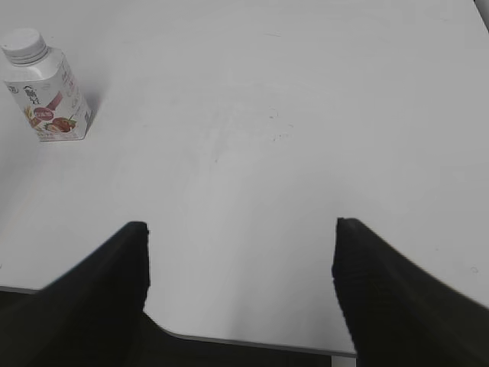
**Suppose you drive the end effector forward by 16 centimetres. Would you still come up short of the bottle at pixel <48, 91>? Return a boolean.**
True

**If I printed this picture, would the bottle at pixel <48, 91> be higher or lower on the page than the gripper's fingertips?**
Higher

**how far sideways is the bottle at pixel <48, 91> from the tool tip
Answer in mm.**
Left 189 millimetres

